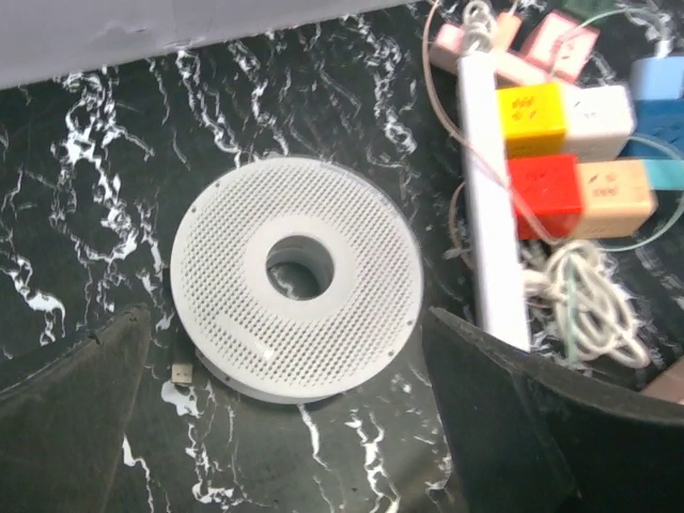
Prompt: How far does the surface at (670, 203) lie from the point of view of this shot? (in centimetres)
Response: I'd say 57.4 cm.

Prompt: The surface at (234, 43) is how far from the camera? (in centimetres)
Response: Estimated at 51.4 cm.

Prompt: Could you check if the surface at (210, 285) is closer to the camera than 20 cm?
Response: no

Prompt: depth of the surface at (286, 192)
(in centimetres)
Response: The depth is 38.3 cm.

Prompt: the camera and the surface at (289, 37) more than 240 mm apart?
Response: yes

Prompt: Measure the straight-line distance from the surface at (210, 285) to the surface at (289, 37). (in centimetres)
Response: They're about 34.1 cm apart.

